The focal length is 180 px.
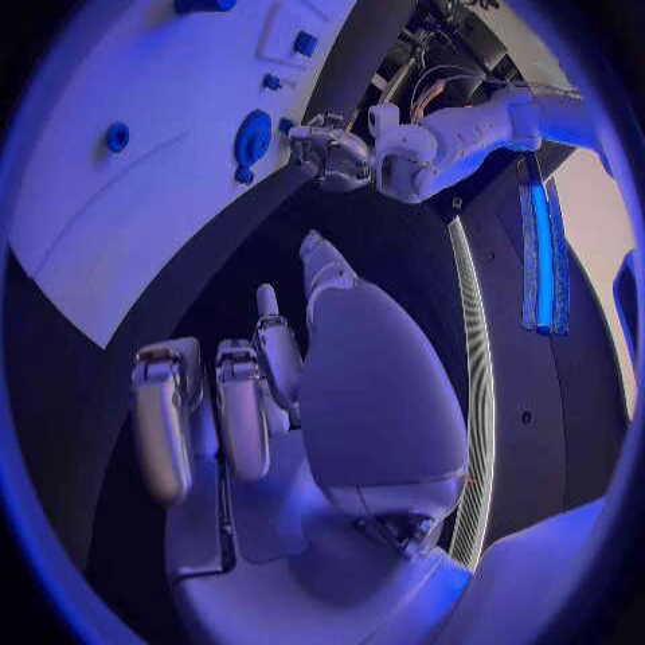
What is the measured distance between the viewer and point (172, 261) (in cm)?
17.5

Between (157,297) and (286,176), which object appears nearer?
(157,297)

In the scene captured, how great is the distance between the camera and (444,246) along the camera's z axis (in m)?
1.76

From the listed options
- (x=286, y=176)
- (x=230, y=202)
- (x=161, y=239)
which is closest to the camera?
(x=161, y=239)

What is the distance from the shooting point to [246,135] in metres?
0.15

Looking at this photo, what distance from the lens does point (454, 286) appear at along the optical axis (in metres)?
1.54

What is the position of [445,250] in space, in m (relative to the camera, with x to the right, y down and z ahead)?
(1.488, -0.678, 1.742)

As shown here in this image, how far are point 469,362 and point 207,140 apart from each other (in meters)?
1.76

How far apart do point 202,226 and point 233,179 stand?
0.215 ft

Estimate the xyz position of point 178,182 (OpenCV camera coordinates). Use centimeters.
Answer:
(-13.1, -10.5, 11.7)

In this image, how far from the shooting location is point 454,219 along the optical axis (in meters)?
2.18

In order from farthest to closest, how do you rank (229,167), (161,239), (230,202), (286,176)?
1. (286,176)
2. (230,202)
3. (229,167)
4. (161,239)

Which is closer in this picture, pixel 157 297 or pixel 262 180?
pixel 157 297

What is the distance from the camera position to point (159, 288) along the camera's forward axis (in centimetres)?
16.8

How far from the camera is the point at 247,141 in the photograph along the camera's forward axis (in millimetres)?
161

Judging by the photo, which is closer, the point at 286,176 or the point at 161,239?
the point at 161,239

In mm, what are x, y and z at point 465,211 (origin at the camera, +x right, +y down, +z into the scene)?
(2242, -1358, 2002)

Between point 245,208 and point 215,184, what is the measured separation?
0.12 m

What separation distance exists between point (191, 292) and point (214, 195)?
141mm

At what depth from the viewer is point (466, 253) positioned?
1.69 meters

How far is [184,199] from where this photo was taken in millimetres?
139

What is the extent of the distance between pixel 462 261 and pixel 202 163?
2.45 metres

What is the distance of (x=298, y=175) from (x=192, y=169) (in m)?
0.40
